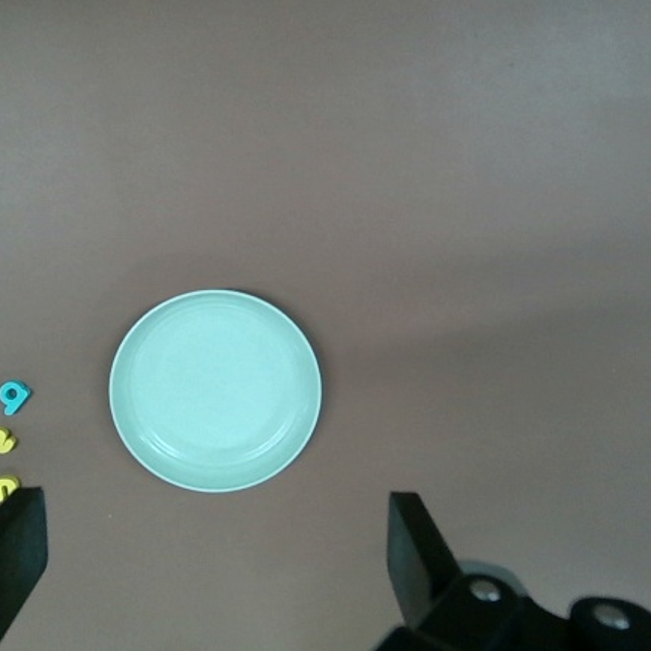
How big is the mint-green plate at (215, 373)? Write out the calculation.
Actual size ~ 19.8 cm
Edges: (110, 391), (320, 391)
Size in pixels = 320 - 110 = 210 px
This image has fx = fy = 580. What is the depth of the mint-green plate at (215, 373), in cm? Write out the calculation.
Depth = focal length * actual size / size in pixels = 580 * 19.8 / 210 = 54.7 cm
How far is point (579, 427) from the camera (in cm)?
58.1
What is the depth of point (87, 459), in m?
0.581
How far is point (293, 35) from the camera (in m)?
0.517
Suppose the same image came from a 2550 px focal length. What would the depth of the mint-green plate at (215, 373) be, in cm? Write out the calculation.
Depth = focal length * actual size / size in pixels = 2550 * 19.8 / 210 = 240.4 cm
